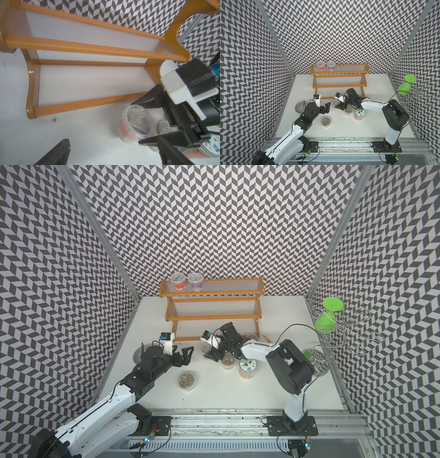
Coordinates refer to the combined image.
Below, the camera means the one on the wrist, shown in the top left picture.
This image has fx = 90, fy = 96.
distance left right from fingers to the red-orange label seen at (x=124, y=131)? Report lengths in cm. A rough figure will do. Right by 3 centimetres
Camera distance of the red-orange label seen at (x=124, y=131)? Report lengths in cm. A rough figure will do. Around 20 centimetres
